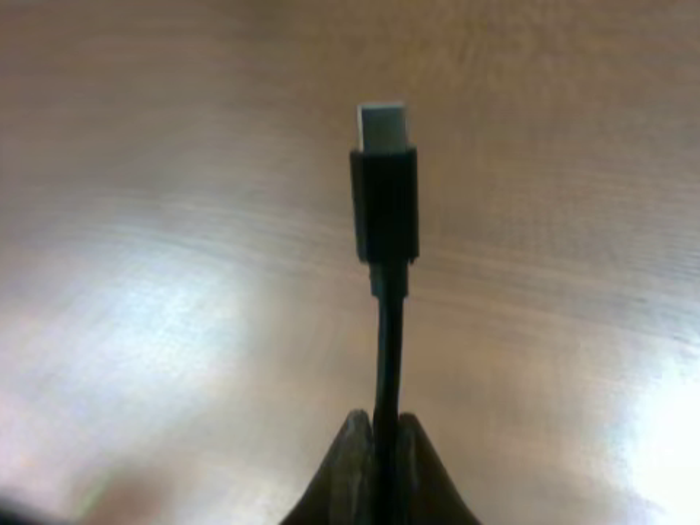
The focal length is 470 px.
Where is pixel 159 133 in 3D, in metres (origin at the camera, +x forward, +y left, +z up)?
(0.197, 0.076, 0.052)

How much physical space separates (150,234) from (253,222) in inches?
2.14

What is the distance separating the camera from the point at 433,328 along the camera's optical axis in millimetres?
193

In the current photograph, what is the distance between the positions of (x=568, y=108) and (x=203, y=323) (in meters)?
0.184

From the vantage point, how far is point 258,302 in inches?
8.62

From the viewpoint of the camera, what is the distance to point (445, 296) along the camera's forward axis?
0.608 feet

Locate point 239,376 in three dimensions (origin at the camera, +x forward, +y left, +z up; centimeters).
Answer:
(24.6, 5.5, -5.8)

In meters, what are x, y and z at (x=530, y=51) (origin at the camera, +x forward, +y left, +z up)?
(0.138, -0.055, 0.064)

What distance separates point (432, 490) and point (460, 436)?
167 millimetres

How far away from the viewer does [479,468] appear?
0.220m

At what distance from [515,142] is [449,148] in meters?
0.022

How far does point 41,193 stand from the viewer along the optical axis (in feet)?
0.769

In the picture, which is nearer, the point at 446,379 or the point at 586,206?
the point at 586,206

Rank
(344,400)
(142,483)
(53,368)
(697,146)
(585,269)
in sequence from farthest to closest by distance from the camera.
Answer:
(142,483)
(53,368)
(344,400)
(585,269)
(697,146)

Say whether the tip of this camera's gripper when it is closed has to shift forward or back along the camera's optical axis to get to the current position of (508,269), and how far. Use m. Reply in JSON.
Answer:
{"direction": "forward", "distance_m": 0.076}

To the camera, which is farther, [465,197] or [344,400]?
[344,400]

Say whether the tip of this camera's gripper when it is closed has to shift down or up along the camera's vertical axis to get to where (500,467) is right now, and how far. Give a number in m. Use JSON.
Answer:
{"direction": "down", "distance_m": 0.061}

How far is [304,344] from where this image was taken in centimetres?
22.2

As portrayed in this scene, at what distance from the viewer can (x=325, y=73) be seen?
16.3cm

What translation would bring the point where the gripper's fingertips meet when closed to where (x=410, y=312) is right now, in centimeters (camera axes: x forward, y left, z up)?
(9.9, -1.7, 1.4)

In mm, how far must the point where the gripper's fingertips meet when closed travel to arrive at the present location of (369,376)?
124

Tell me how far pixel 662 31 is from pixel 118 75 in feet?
0.623

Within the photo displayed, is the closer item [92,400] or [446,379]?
[446,379]

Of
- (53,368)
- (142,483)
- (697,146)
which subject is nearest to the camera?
(697,146)

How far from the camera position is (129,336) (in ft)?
0.852

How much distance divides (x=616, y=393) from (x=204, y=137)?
19.1 centimetres

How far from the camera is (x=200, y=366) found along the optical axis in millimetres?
251
